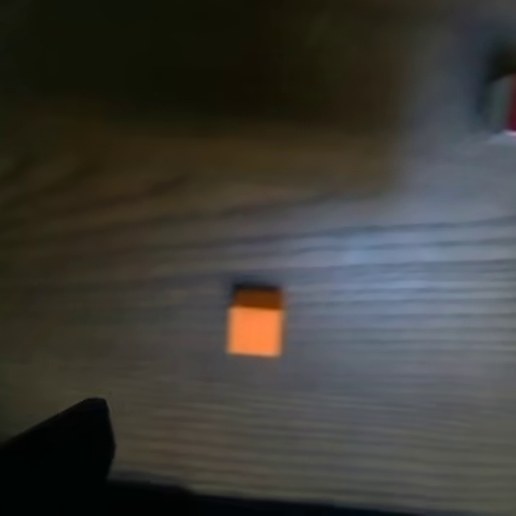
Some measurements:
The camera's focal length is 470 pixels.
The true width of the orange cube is 2.8 cm.
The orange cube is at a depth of 24.0 cm.
